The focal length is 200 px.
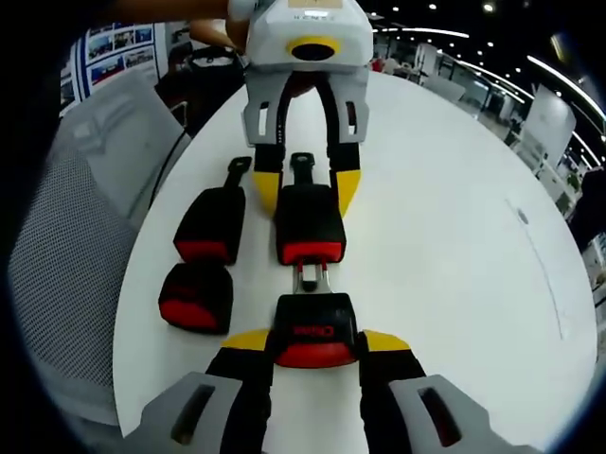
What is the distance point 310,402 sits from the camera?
0.102 meters

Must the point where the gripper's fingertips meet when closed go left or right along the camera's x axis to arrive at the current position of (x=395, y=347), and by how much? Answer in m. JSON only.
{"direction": "right", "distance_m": 0.037}

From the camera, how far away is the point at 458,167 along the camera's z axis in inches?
11.52

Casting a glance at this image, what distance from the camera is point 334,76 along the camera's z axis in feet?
0.386

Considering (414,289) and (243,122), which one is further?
(414,289)

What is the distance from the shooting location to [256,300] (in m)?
0.146

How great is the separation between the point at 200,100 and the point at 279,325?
1.682 m

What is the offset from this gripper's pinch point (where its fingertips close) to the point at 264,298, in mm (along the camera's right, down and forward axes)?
(-38, -12, 22)

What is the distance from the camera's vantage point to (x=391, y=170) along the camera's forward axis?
255mm

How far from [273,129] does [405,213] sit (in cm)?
16.4

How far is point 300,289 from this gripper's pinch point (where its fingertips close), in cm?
3.3

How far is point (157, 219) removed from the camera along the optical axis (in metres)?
0.188

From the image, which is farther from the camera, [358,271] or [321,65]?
[358,271]

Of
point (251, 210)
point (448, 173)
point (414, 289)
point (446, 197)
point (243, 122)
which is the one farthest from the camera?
point (448, 173)

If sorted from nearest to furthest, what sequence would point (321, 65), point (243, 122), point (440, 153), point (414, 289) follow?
point (321, 65) < point (243, 122) < point (414, 289) < point (440, 153)

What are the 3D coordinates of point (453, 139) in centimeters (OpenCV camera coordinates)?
(37.7, -24.9, 38.3)

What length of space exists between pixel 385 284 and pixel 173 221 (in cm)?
22.5

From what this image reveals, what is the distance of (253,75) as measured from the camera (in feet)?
0.357

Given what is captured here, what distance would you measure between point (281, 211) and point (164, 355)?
0.161m

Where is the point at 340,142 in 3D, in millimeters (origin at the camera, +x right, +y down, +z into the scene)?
(26, -75, 152)

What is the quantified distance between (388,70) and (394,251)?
464.5cm

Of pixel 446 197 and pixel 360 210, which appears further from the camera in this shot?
pixel 446 197

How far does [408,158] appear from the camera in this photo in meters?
0.282

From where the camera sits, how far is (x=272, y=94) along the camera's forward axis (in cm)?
12.1

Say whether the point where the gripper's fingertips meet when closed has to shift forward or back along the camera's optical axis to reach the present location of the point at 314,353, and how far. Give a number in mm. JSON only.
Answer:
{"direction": "back", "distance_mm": 28}

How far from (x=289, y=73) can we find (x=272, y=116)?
0.124ft

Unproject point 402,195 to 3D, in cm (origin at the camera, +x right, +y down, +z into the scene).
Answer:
(11.5, -4.8, 22.6)
